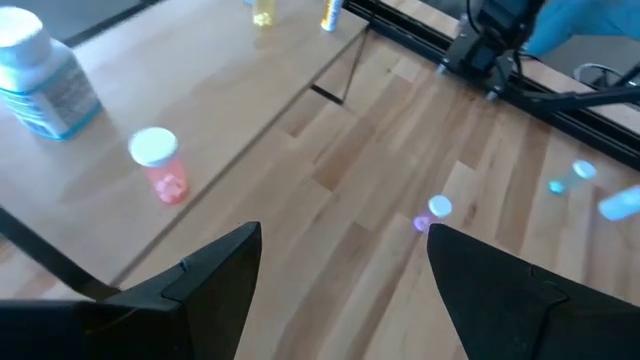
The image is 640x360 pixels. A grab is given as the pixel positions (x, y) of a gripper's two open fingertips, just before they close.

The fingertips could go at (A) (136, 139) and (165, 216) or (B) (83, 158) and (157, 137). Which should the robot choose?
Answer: A

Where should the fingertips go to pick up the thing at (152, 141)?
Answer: [[128, 184], [199, 157]]

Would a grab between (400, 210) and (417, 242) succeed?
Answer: No

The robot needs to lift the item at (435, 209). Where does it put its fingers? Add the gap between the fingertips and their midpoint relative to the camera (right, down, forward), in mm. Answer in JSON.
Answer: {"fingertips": [[416, 202], [443, 229]], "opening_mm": 46, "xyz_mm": [139, 43, 418]}

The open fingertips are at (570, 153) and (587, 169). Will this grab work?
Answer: No

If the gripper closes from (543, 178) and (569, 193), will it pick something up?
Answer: No

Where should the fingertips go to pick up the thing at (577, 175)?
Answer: [[558, 167], [581, 190]]

